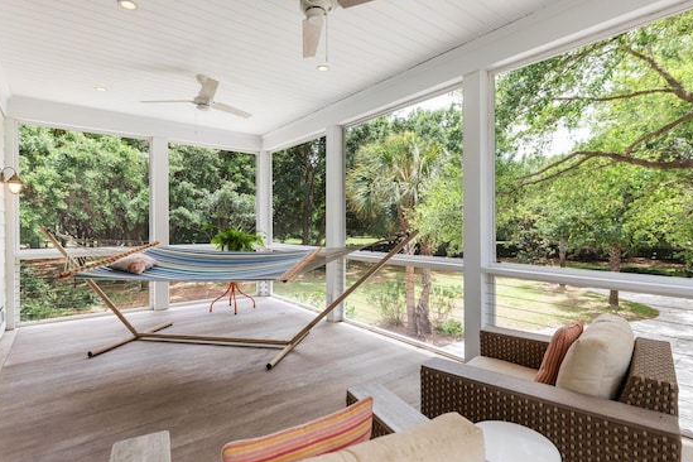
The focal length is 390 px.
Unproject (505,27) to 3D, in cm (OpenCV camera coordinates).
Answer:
(114, -146, 270)

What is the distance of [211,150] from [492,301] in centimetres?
454

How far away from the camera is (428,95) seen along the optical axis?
11.5 feet

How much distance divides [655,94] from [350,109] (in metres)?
2.78

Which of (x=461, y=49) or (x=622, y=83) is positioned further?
(x=461, y=49)

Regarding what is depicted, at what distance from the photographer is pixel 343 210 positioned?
4.63 m

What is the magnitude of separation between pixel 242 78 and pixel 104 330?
10.0 feet

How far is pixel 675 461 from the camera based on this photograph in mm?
1151

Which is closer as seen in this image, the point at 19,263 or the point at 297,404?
the point at 297,404

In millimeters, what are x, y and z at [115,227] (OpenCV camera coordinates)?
(-2939, -48, 5005)

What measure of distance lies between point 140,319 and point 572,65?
5.02 meters

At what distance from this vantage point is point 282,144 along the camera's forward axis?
18.5 ft

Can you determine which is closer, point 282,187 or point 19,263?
point 19,263

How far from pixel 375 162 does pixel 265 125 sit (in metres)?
2.16

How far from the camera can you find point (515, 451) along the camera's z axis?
1.25m

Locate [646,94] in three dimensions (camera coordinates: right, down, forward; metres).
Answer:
(1.77, -0.81, 2.21)

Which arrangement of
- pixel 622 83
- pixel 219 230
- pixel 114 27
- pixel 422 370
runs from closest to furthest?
pixel 422 370, pixel 622 83, pixel 114 27, pixel 219 230

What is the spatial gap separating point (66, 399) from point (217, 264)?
4.51ft

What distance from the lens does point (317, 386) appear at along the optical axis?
109 inches

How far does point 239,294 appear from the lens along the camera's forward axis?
19.6ft

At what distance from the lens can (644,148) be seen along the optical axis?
2.23 m

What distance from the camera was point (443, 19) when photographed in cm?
263

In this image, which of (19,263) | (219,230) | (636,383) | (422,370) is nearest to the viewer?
(636,383)
